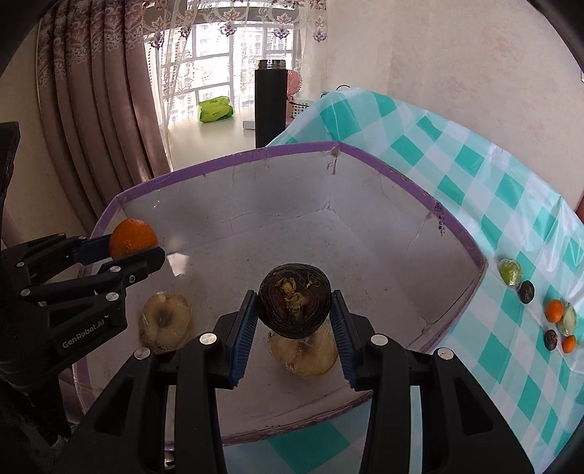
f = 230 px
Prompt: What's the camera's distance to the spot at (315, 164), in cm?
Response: 29.3 cm

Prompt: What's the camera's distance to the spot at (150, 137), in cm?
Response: 50.8 cm

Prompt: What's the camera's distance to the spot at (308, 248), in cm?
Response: 30.1 cm

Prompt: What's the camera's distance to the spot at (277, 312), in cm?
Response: 10.7 cm

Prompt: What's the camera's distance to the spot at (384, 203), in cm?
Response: 25.7 cm

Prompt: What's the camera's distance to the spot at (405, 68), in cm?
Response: 56.4 cm

